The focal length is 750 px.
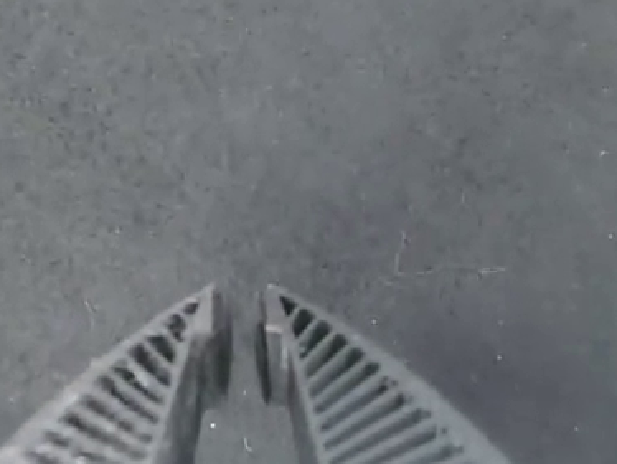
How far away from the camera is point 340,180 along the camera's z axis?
0.18 metres

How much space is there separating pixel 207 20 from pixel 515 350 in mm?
111

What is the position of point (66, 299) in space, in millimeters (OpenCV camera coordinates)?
(-57, 16, 177)

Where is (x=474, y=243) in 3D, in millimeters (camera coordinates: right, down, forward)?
(39, 3, 177)

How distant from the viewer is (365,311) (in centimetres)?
17.4

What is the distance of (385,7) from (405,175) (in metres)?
0.04

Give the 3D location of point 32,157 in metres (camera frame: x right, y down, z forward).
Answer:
(-0.069, -0.019, 0.186)

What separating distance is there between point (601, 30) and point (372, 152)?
6.5cm

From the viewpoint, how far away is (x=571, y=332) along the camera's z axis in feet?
0.56

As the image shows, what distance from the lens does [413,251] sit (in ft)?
0.58

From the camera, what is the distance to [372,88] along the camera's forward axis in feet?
0.61

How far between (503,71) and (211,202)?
0.08m

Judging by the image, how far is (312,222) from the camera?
0.588ft

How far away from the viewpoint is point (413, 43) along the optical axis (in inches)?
7.40

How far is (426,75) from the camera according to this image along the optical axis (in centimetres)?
18.6

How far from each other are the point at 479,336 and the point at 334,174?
51 mm

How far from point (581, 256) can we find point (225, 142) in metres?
0.09

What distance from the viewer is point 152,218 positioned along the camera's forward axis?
0.594 ft
